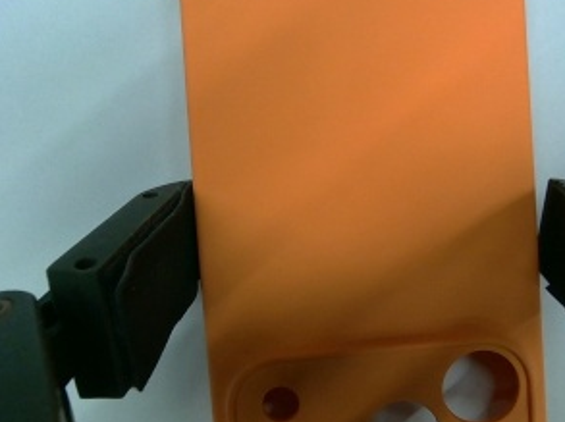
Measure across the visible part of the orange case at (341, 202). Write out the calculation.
Real size ≈ 6.9 cm
Opposite edges: (196, 210), (533, 193)
Size in pixels = √((533 - 196)² + (210 - 193)²) = 337 px
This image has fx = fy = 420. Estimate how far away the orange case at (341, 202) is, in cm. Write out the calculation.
Distance from the camera = focal length × real size / size in pixels = 420 × 6.9 / 337 = 8.6 cm
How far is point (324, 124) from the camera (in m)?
0.084
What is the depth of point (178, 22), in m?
0.099
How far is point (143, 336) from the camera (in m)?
0.068
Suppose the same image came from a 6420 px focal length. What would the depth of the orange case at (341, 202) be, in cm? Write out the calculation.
Distance from the camera = focal length × real size / size in pixels = 6420 × 6.9 / 337 = 131.4 cm
